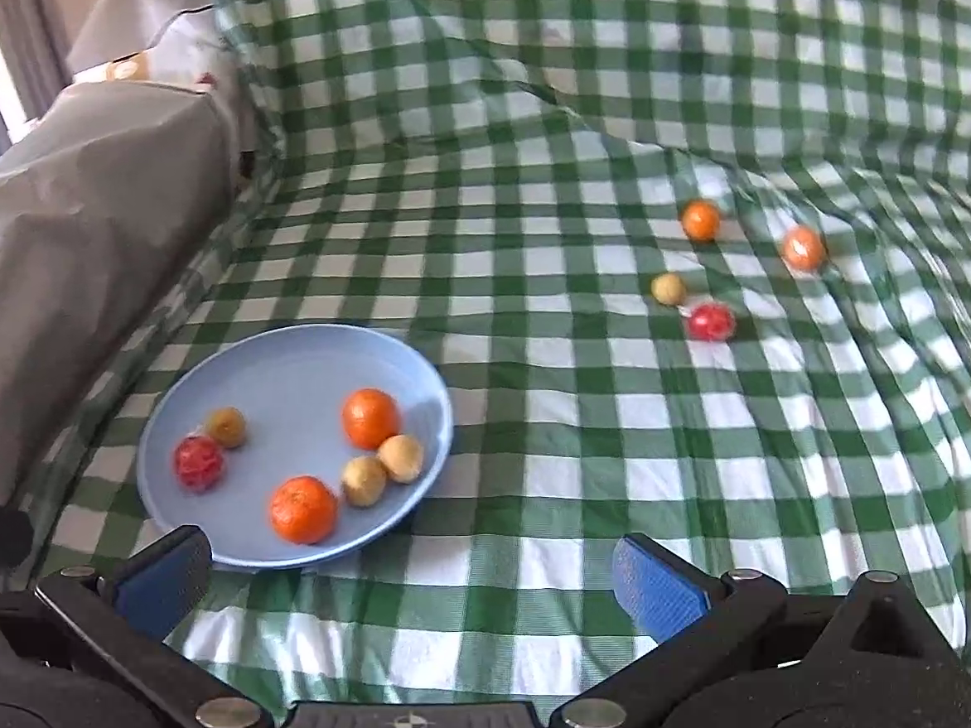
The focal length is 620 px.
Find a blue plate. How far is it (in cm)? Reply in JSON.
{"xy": [292, 377], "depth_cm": 43.1}
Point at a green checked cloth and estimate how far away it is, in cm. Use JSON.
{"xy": [504, 48], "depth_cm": 59.4}
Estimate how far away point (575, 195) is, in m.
0.581
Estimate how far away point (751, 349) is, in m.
0.412
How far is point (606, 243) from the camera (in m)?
0.522
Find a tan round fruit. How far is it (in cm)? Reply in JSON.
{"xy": [361, 478], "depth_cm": 34.4}
